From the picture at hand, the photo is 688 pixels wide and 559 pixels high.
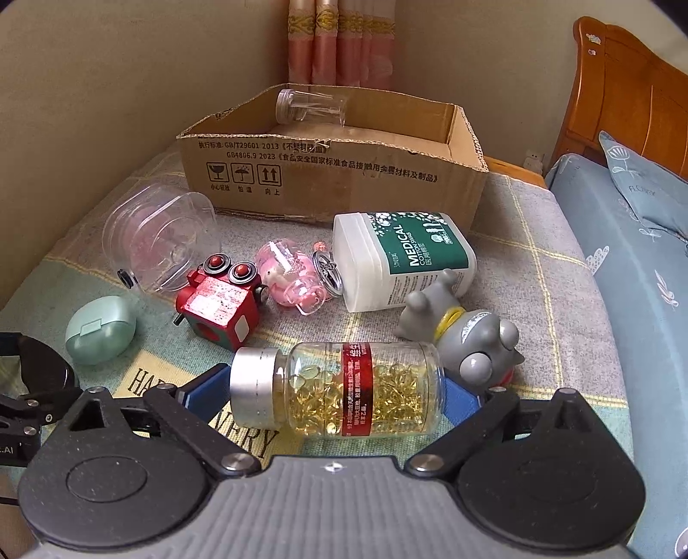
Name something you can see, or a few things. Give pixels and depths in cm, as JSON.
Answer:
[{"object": "box", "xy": [344, 181], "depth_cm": 22.8}, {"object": "capsule bottle", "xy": [339, 387], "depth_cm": 11.4}]

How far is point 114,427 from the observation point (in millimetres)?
60

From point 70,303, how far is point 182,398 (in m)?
0.205

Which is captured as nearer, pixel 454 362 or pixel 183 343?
pixel 454 362

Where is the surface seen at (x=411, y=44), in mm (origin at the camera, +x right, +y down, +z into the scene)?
(310, -982, 946)

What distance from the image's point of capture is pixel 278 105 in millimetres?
365

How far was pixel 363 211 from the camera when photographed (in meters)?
0.243

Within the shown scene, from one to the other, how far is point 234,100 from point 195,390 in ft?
2.032

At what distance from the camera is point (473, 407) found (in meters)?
0.095

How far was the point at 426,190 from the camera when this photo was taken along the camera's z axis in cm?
21.6

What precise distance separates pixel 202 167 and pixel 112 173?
0.672 feet

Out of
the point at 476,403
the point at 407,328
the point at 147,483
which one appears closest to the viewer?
the point at 147,483

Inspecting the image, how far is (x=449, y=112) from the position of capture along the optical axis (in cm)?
36.4

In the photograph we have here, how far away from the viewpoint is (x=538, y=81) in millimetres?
860

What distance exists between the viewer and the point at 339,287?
0.199m

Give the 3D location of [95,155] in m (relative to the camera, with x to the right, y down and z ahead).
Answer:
(-0.295, -0.174, 0.289)

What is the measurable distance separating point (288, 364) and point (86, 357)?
14.7cm

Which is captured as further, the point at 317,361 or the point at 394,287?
the point at 394,287
